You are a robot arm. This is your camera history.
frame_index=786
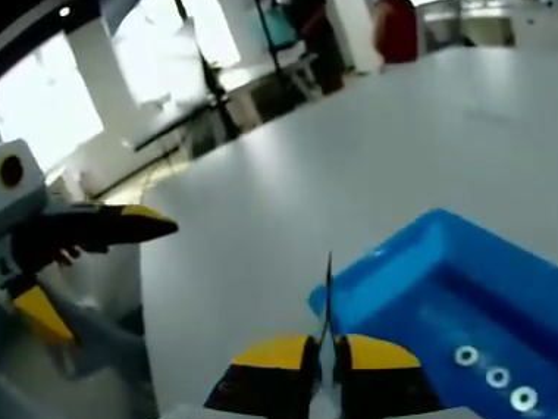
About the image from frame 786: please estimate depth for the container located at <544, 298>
13.6 centimeters

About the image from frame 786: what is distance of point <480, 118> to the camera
41.3 centimeters

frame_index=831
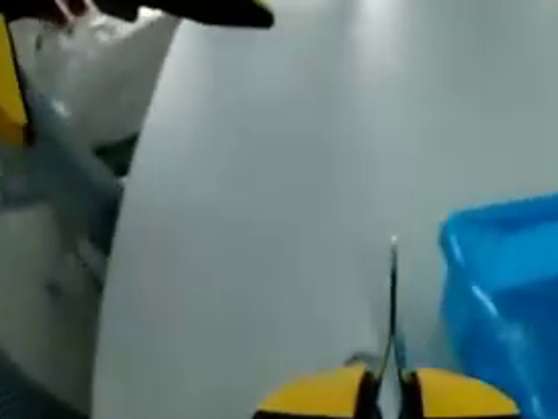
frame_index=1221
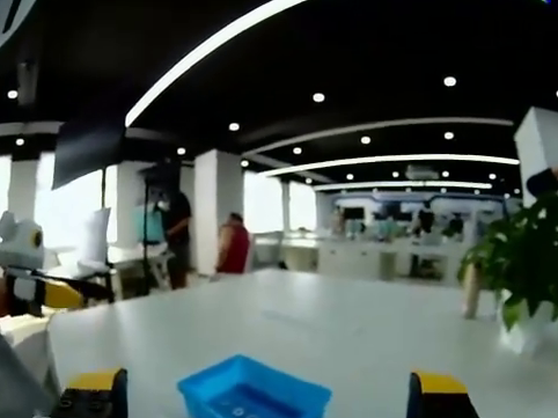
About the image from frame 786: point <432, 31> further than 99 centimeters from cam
yes

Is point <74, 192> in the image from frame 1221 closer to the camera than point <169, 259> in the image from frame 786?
no

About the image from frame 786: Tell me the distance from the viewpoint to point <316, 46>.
223.8 centimeters

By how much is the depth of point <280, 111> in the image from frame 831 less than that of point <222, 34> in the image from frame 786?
326.0 centimeters

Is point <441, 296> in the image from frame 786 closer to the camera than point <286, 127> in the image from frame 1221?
yes

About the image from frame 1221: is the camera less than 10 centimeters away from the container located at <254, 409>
no

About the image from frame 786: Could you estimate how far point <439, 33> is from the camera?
129.0 centimeters

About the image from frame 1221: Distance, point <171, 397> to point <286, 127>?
366.4 centimeters

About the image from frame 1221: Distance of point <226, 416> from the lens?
23.3 centimeters

